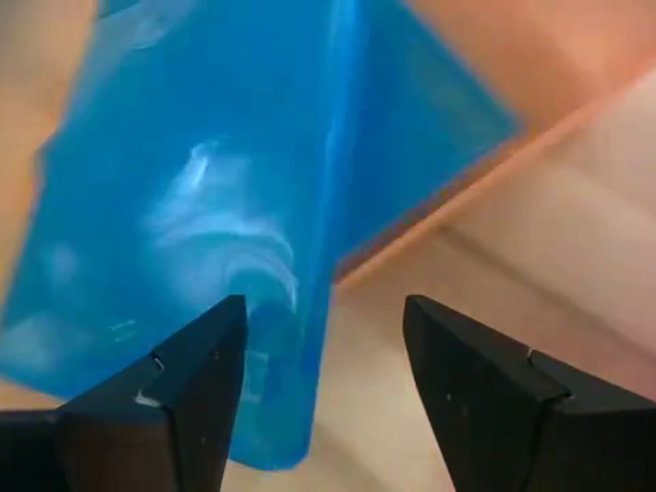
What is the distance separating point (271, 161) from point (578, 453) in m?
0.120

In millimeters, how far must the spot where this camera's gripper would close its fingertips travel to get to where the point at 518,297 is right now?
90

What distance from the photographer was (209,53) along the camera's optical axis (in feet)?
0.549

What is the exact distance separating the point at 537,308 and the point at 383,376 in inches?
2.50

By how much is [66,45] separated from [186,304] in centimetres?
18.1

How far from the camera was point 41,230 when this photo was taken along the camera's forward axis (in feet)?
0.601

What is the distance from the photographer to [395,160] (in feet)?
0.572

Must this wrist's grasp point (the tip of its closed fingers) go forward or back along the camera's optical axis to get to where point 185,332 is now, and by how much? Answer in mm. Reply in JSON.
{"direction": "back", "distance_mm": 28}

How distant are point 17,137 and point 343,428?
0.791 feet

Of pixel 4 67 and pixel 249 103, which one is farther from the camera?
pixel 4 67

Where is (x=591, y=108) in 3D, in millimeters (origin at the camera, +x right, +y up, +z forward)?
(93, 49, 164)

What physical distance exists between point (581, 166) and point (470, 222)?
4.2 cm

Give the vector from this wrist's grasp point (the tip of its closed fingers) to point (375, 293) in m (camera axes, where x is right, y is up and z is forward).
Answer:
(0.017, -0.001, 0.075)

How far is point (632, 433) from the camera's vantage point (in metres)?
0.047

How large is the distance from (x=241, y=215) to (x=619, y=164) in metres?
0.132

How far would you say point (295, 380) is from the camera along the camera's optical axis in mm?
130

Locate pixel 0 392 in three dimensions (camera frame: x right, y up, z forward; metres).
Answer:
(-0.192, -0.086, 0.244)

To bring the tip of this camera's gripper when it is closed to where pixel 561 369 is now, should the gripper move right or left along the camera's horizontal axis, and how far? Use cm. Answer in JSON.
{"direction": "right", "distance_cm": 3.4}

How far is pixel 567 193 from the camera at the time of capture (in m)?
0.166

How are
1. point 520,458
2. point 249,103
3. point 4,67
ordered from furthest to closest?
point 4,67, point 249,103, point 520,458

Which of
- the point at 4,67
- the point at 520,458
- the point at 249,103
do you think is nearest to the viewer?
the point at 520,458

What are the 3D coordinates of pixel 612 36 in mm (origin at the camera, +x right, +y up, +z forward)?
(99, 73, 163)

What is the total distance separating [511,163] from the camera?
6.75 inches

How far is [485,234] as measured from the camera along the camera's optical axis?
0.569ft

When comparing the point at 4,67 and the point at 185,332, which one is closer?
the point at 185,332

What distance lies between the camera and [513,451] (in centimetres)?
6.7
